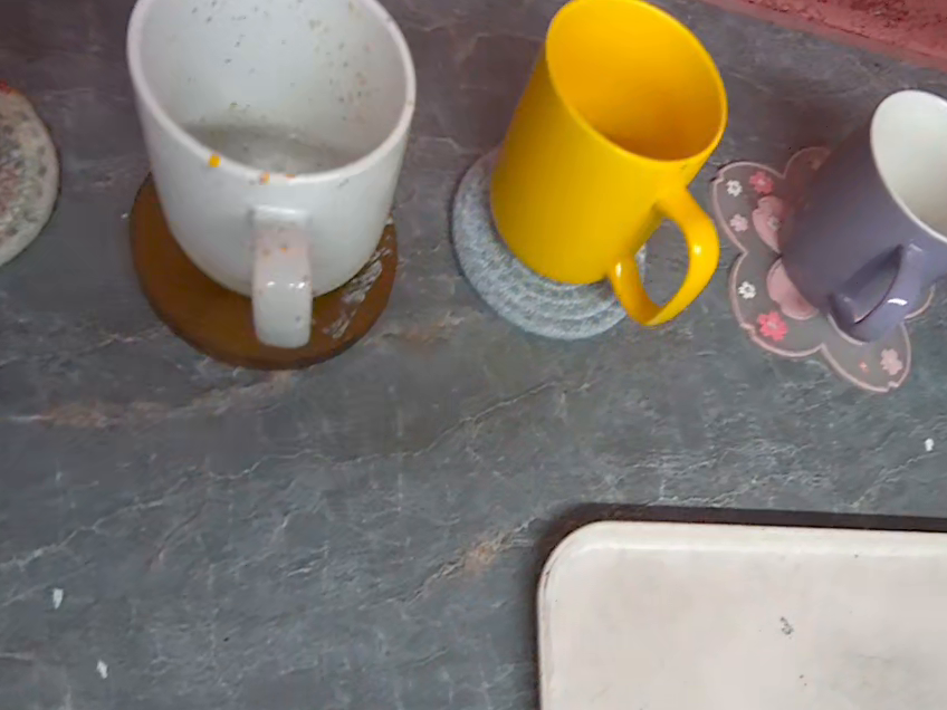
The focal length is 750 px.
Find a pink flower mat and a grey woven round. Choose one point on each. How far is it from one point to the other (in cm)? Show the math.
Pink flower mat: pixel (749, 205), depth: about 44.9 cm
Grey woven round: pixel (523, 300), depth: about 36.8 cm
Gap across the image: about 14.6 cm
Depth gap = 44.9 - 36.8 = 8.1 cm
Total distance = sqrt(gap across the image^2 + depth gap^2) = sqrt(14.6^2 + 8.1^2) = 16.7 cm
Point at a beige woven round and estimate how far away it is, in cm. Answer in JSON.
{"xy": [10, 205], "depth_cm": 30.2}
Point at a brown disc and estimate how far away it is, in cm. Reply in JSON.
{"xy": [201, 322], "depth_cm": 30.7}
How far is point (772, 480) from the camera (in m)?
0.39
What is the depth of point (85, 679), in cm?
26.5
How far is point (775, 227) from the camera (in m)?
0.45
